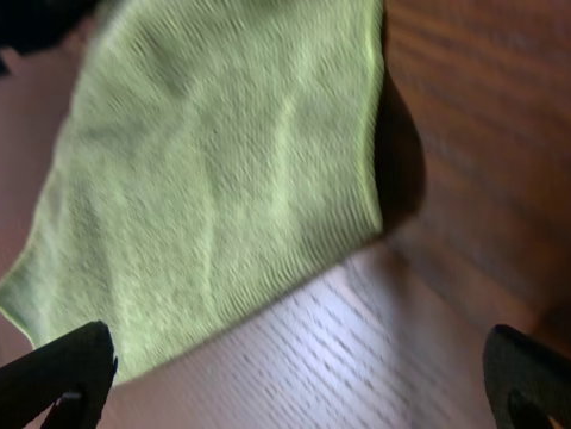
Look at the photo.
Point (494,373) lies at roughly 8.9 cm from the camera.
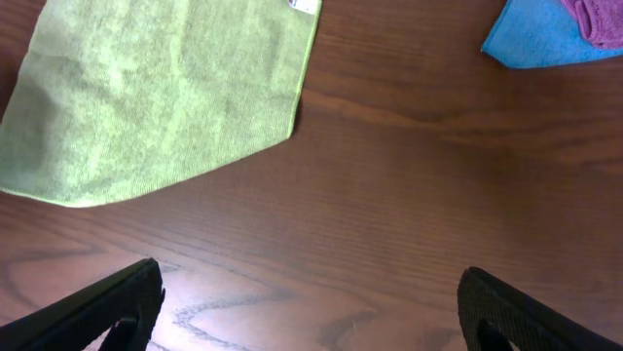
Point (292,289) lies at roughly 30.3 cm from the camera.
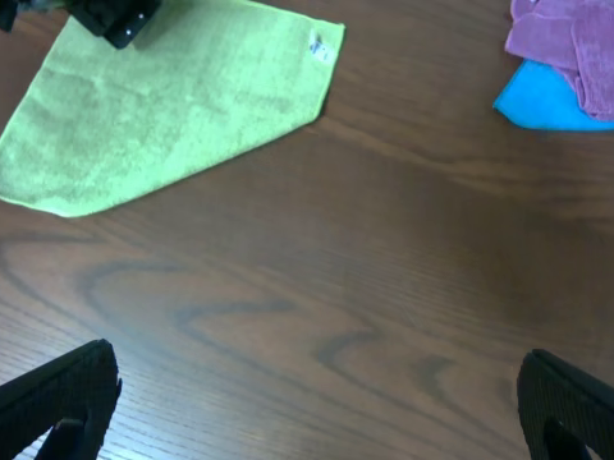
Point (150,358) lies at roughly 37.9 cm from the camera.
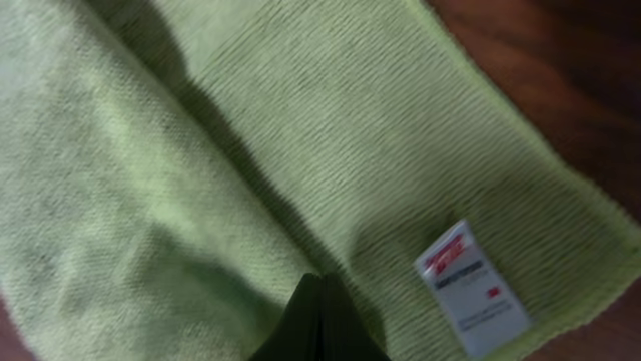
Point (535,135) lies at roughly 10.5 cm from the camera.
